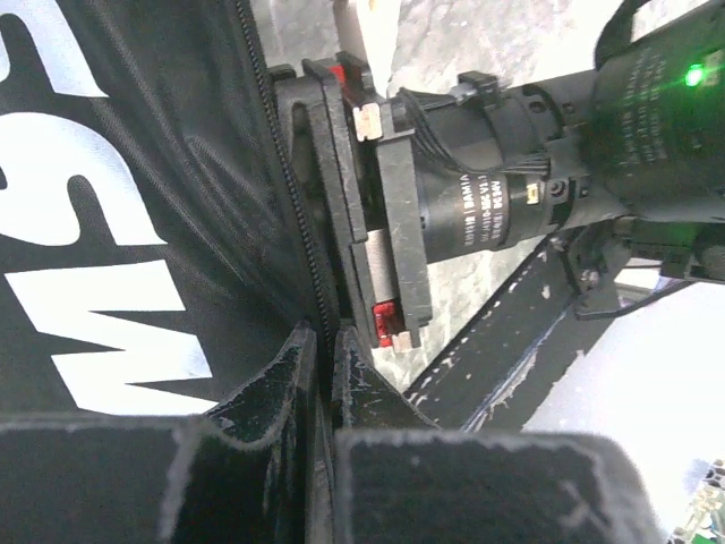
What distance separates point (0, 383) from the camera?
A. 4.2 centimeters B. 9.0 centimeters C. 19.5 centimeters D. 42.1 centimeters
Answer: C
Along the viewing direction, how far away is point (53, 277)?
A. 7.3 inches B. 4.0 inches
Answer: A
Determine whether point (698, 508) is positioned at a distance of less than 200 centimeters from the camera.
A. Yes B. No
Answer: A
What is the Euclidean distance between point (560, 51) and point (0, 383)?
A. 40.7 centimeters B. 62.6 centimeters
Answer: A
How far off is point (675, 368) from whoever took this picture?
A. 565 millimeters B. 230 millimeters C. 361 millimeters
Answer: A
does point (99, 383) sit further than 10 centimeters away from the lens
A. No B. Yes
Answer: B
